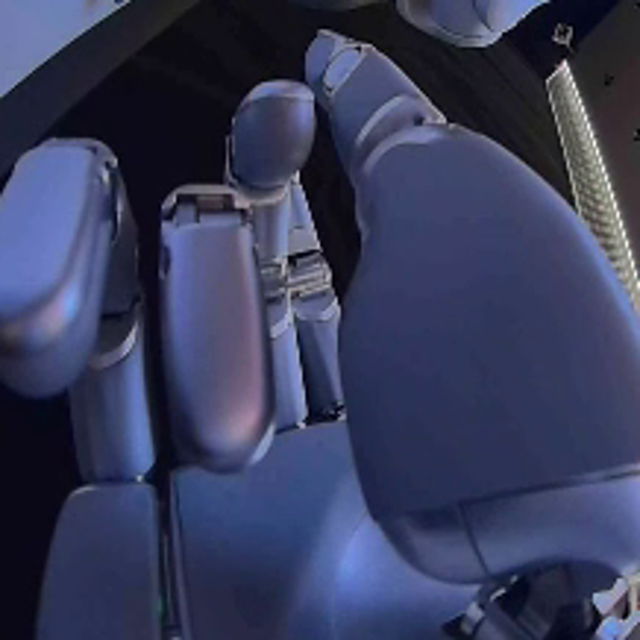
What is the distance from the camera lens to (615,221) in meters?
1.542

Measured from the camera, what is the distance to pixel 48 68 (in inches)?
9.09

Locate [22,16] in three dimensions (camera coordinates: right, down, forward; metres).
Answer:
(-0.175, -0.121, 0.160)

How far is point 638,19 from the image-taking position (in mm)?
1626

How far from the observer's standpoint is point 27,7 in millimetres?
159

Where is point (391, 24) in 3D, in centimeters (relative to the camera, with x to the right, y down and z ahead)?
(29.5, -99.4, 144.6)

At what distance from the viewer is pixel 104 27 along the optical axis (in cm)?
26.5

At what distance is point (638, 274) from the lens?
1.365 meters

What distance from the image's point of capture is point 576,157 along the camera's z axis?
1.880 metres

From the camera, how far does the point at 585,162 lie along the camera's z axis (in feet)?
5.921

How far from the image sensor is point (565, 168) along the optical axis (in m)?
1.974

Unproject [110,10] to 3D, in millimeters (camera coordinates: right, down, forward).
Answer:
(-167, -175, 238)
